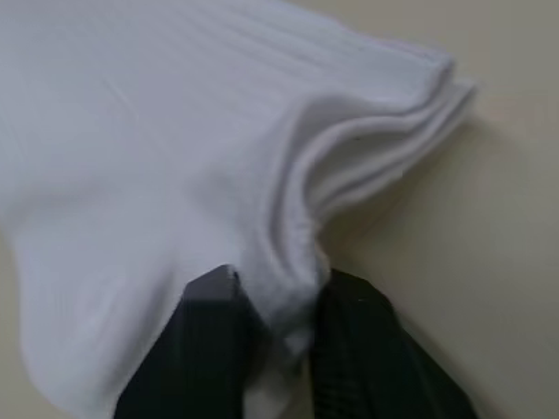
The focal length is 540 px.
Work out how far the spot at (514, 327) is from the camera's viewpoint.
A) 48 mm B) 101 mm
B

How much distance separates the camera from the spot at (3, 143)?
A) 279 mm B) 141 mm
B

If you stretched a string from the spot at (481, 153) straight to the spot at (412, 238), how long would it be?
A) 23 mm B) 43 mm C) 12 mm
A

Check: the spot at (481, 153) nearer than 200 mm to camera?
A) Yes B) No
A

